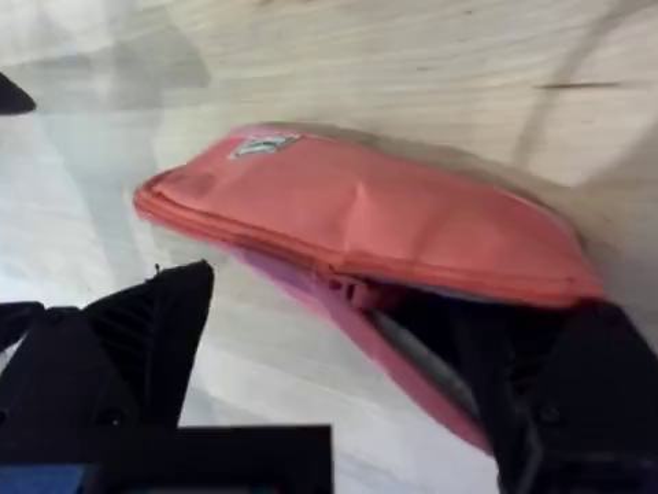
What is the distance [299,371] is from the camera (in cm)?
34.4

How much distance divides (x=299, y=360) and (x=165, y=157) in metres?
0.178

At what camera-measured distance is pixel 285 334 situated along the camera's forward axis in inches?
13.52

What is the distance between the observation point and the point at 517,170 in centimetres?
22.8

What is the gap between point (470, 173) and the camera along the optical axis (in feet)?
0.789

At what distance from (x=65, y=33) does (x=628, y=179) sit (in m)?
0.417

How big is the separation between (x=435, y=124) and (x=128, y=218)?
0.283m

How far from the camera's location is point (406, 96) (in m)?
0.250

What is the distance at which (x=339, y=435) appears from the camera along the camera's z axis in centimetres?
33.7

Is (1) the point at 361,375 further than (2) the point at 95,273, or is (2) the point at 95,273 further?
(2) the point at 95,273

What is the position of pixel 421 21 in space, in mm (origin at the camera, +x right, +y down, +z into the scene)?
(44, -107, 236)

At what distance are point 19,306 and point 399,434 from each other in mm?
219

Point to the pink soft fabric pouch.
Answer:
(359, 218)

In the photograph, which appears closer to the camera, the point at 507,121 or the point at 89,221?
the point at 507,121

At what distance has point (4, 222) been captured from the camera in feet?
1.851

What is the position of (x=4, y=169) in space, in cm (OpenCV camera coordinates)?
(-34.6, -8.3, 53.0)

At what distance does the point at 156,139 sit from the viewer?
0.371 metres
